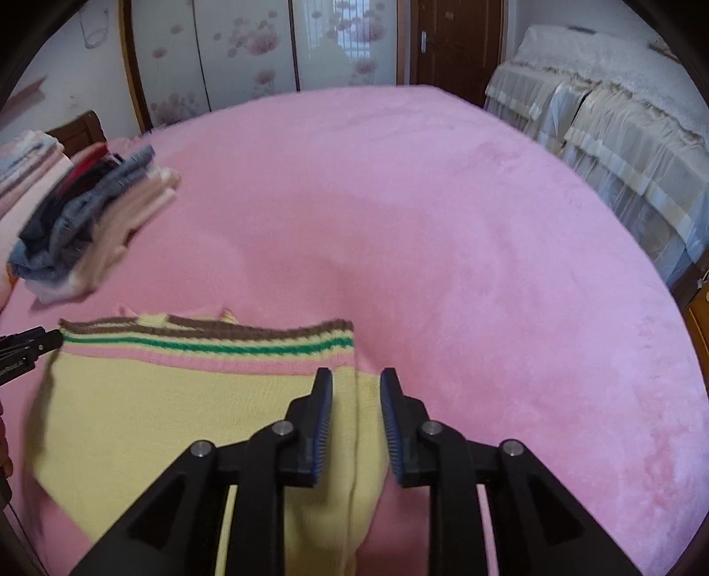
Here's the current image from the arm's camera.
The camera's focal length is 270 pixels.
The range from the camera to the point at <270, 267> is 22 centimetres.
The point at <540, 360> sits 15 centimetres from the camera.
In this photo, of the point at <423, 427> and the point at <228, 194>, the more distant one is the point at <228, 194>.
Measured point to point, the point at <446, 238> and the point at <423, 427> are 19 centimetres apart.
